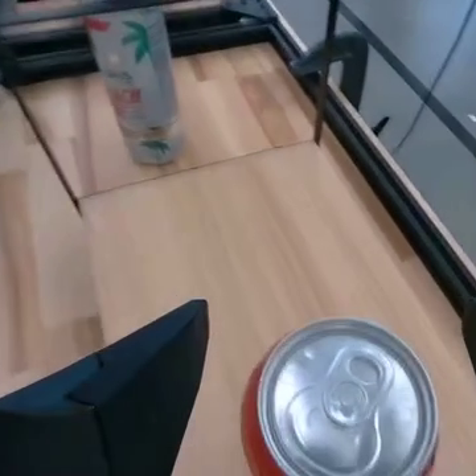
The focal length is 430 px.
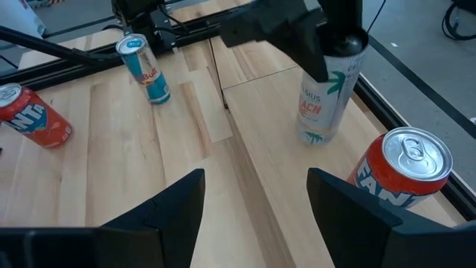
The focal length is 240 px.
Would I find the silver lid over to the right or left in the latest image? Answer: Right.
